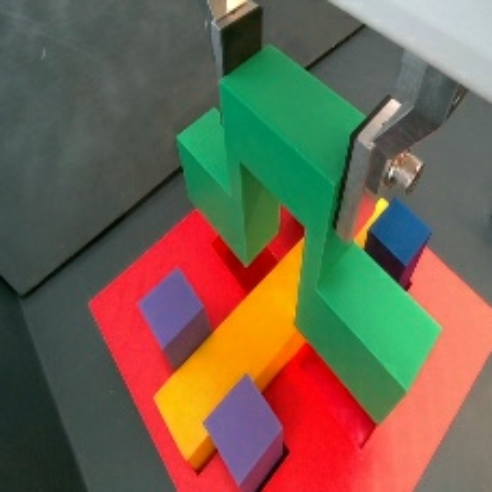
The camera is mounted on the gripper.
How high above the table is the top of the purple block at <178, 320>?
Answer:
0.108 m.
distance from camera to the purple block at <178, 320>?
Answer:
0.200 m.
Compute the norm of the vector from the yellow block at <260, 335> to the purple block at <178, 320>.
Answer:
0.054 m.
